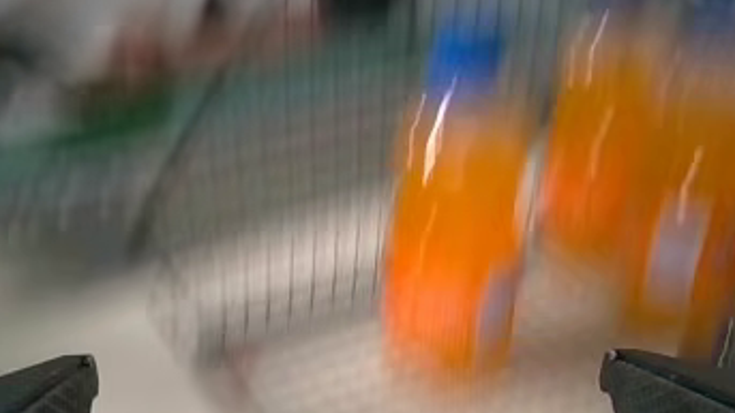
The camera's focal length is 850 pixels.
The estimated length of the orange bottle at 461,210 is 15.1cm.
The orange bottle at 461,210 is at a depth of 36.0cm.
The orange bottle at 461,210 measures 5.9cm across.
